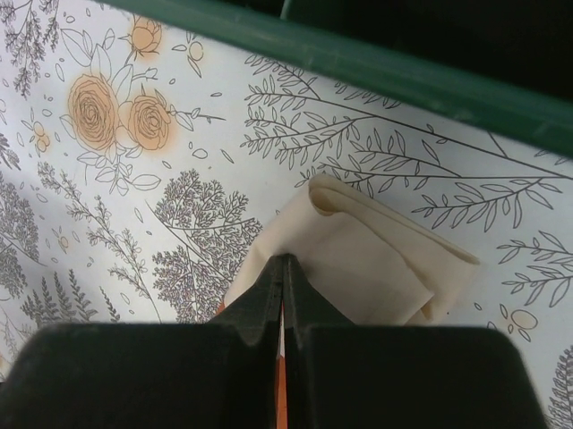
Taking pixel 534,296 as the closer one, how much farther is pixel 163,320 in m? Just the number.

0.087

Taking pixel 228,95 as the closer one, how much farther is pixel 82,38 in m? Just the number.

0.028

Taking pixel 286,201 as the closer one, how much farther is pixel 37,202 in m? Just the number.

0.081

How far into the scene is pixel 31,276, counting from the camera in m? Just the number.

0.258

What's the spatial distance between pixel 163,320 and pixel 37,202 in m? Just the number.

0.120

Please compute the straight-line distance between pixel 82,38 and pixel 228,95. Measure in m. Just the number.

0.093

